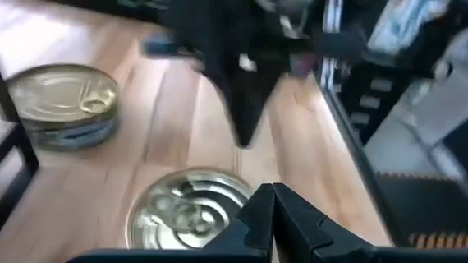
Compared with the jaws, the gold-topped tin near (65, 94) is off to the left.
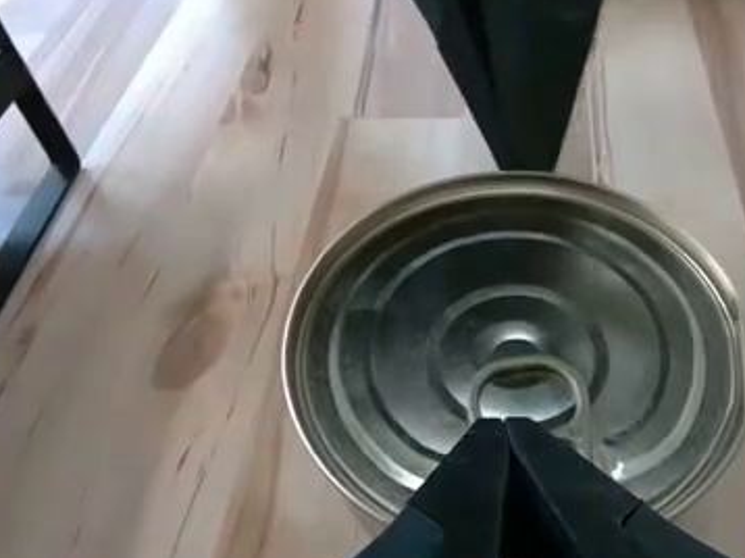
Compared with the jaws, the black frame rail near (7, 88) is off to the left.
